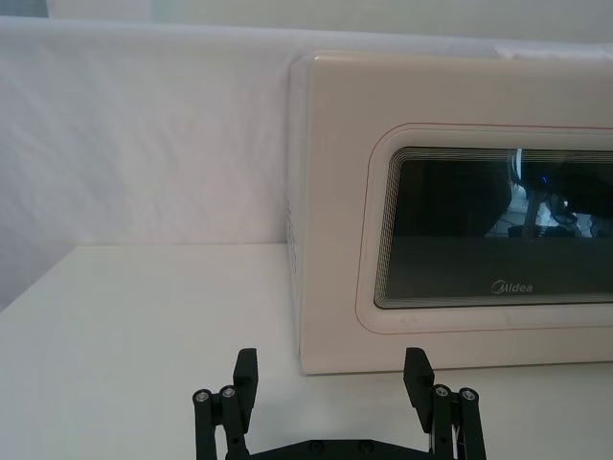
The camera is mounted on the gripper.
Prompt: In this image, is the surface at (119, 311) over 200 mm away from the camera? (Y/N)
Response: Y

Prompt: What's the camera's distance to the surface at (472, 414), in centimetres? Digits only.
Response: 13.9

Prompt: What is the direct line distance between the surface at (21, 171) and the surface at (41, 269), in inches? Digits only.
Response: 5.9

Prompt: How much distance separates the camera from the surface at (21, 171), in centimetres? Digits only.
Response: 50.3

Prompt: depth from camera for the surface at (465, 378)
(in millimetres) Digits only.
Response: 318

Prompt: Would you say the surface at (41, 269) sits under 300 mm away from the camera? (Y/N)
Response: N

